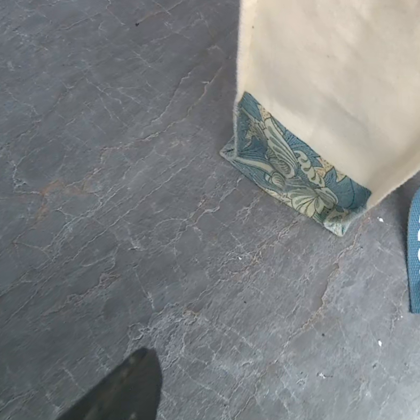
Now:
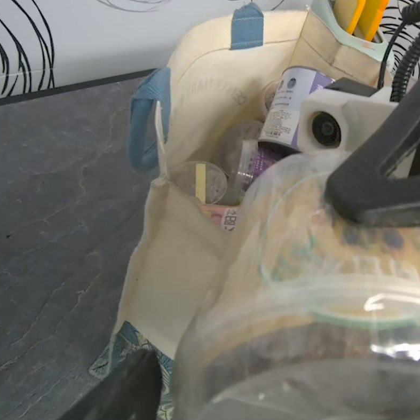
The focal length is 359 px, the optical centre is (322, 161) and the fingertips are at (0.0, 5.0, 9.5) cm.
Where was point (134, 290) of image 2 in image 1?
[251, 44]
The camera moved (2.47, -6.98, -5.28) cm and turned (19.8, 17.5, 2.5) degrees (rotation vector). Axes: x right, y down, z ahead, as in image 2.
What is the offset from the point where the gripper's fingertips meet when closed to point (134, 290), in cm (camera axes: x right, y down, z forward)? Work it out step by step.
Match in image 1: (251, 44)
Lens distortion: small, but non-square pixels can throw off triangulation
Depth: about 23.9 cm
Right of the camera: about -12.5 cm
Down from the camera: about 8.0 cm
From the fingertips = (right, down, depth) - fingertips = (-12.5, 8.0, 23.9) - (0.0, 5.0, 9.5) = (-12.5, 3.0, 14.4) cm
Is that point where the fingertips would close? no
